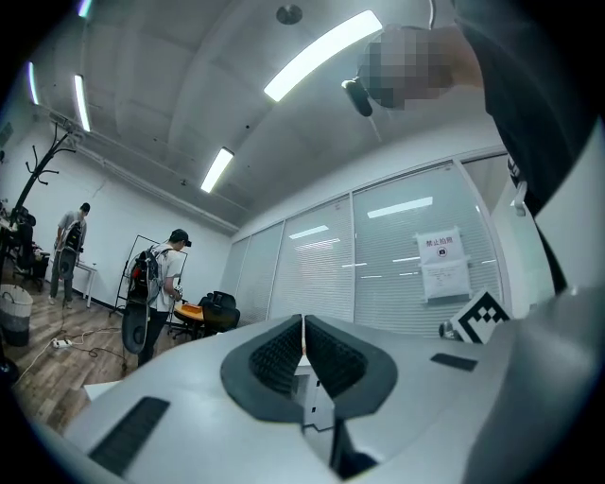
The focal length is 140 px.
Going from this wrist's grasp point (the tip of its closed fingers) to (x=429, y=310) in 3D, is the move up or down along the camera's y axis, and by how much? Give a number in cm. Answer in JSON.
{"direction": "down", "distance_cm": 43.7}

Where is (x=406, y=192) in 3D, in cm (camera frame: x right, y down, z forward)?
(101.4, -49.0, 116.6)

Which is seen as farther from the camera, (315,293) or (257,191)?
(257,191)

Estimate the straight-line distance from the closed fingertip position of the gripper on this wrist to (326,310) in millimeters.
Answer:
1403

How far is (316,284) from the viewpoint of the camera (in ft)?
5.073

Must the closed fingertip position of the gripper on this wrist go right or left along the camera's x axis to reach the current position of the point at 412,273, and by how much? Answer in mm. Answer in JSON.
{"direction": "right", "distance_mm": 851}

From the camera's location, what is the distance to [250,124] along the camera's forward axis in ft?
6.856

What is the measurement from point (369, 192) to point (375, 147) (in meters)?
0.776

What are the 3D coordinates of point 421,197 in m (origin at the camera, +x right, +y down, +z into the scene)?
(1.091, -0.421, 1.060)

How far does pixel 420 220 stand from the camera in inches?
39.98

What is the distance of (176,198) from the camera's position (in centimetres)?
266.6

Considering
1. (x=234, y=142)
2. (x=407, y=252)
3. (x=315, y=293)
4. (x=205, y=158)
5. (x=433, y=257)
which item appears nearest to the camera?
(x=433, y=257)

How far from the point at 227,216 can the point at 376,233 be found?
4206mm

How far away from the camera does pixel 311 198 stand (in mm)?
2126

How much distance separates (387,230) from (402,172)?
2.222ft

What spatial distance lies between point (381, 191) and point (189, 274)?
14.266ft

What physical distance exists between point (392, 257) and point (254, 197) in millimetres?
3863

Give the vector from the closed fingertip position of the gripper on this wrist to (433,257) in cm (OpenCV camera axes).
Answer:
(99.3, 6.1, 75.5)

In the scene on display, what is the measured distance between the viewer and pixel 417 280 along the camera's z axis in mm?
902

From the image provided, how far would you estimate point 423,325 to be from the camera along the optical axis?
758mm

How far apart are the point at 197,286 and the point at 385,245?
417.5cm

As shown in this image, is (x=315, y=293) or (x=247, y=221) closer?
(x=315, y=293)

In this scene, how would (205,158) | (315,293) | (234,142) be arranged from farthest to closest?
(205,158) > (234,142) > (315,293)

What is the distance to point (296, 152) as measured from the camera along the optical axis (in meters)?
2.541

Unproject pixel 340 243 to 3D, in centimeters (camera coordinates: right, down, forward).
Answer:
(41.0, 0.8, 150.2)

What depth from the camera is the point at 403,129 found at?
1378 mm

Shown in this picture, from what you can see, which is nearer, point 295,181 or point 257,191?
point 295,181
